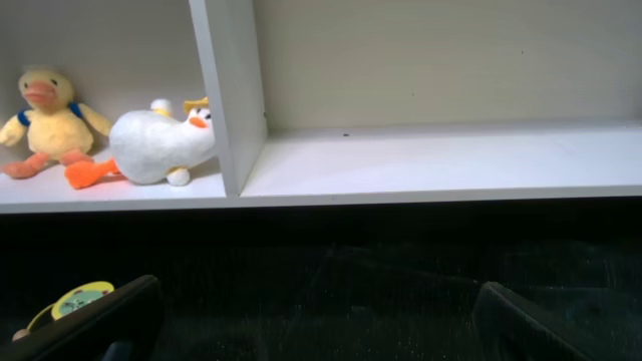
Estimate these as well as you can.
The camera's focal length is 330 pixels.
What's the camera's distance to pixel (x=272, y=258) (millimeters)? approx. 382 mm
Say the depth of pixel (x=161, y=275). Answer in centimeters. approx. 36.7 cm
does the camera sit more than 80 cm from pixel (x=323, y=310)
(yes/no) no
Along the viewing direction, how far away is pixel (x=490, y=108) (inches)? approx. 17.3 in
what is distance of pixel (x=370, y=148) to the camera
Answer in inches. approx. 15.8 in
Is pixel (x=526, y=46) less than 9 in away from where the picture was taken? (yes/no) no
